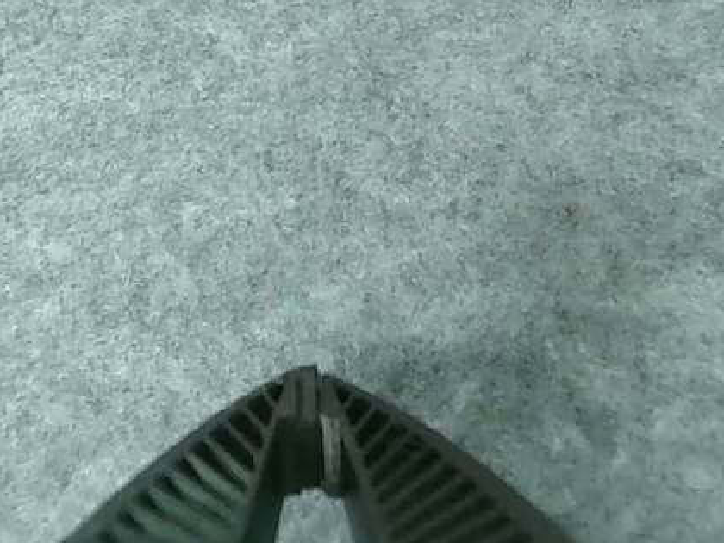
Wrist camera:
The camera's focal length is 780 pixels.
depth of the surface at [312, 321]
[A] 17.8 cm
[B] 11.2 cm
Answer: [A]
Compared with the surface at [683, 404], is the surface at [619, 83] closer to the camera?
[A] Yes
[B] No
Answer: [B]
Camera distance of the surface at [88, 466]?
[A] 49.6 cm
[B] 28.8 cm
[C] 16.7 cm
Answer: [C]
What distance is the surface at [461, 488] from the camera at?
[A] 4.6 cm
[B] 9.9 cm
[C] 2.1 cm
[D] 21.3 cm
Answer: [B]
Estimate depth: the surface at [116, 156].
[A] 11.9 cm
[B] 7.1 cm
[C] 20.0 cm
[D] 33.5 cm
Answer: [C]
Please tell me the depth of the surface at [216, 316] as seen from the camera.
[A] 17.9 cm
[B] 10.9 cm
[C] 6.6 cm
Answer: [A]
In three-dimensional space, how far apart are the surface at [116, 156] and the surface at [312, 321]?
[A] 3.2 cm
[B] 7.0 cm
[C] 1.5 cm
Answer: [B]
